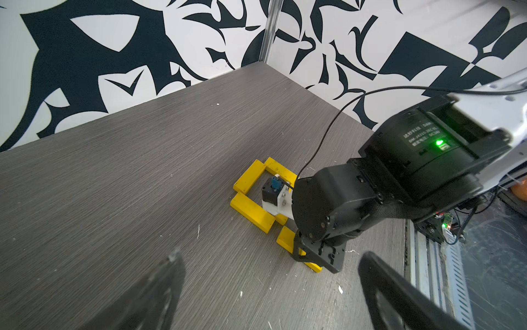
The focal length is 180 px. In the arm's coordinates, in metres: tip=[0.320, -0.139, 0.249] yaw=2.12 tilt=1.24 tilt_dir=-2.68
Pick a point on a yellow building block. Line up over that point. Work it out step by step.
Yellow building block: at (251, 174)
Going straight down, the gripper lands at: (226, 316)
Gap right in the image ~ 0.017 m
Gap up in the image ~ 0.230 m
Image right, in the arm's axes = (cos(yaw), sin(yaw)) = (cos(2.12), sin(2.12)) = (-0.522, 0.853)
Image up, in the arm's axes = (-sin(yaw), cos(yaw)) = (-0.853, -0.522)
Move = gap right * image right + gap up * image up = 0.017 * (-0.522, 0.853) + 0.230 * (-0.853, -0.522) = (-0.205, -0.106) m
Target = tip + move = (0.320, -0.139) + (-0.205, -0.106) = (0.115, -0.245) m
Distance to move = sqrt((-0.205)**2 + (-0.106)**2) = 0.231 m
Lined up before the move (within 0.02 m)? 0.231 >= 0.02, so no
